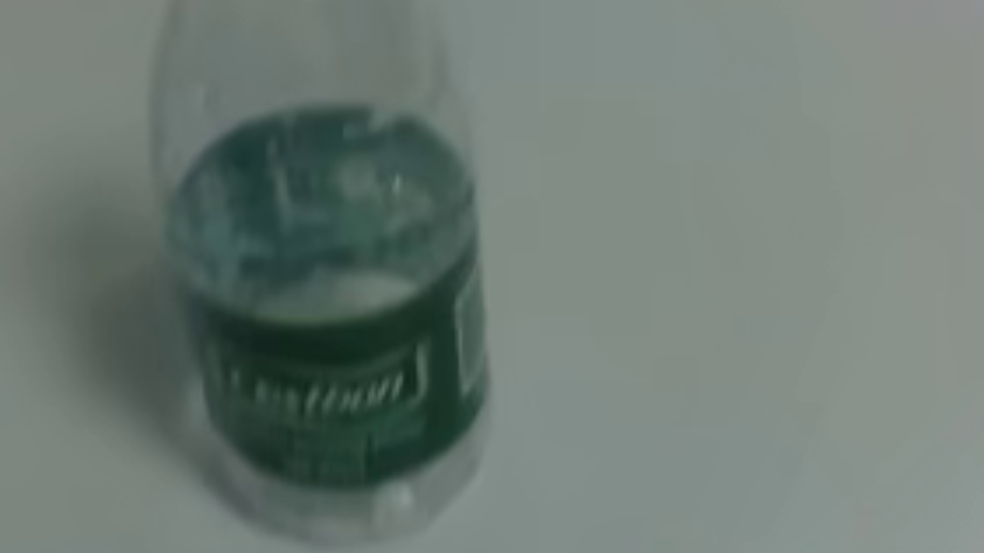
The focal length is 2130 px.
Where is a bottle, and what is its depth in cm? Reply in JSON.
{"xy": [316, 180], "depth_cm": 36.7}
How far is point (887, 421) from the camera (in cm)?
46.9
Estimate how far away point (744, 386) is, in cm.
47.7
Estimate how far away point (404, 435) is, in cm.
41.7
